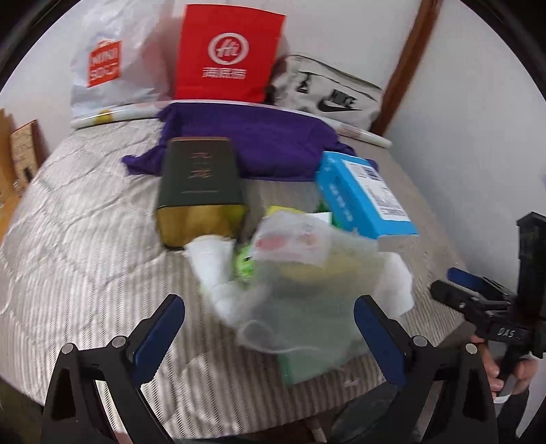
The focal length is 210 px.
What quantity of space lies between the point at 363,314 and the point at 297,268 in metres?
0.06

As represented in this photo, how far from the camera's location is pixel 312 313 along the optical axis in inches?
5.20

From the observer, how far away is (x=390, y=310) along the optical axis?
127mm

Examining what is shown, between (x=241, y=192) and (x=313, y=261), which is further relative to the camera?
(x=241, y=192)

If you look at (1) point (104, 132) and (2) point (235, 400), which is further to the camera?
(1) point (104, 132)

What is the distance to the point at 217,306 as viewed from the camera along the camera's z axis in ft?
0.45

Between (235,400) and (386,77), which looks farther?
(386,77)

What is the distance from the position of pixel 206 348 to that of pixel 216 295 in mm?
53

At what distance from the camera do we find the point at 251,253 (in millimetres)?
157

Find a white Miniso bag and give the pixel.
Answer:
[104, 63]

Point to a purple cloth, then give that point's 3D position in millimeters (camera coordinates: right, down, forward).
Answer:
(259, 143), at (-23, -143, 363)

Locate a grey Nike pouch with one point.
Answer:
[328, 91]

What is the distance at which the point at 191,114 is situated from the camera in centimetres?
36.3

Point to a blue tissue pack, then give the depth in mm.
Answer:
(363, 197), 240 mm

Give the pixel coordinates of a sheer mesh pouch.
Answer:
(307, 283)

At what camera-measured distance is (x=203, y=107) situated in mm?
372

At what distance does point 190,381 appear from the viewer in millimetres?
122

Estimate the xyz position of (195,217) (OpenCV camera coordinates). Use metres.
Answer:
(-0.065, -0.005, 0.169)

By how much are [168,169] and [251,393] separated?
21.3 centimetres

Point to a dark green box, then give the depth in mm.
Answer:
(201, 180), 178 mm

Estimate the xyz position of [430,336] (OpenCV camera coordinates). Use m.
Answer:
(0.221, 0.153, 0.201)

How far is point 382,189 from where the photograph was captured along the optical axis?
10.61 inches

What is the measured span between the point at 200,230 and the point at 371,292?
6.00 inches
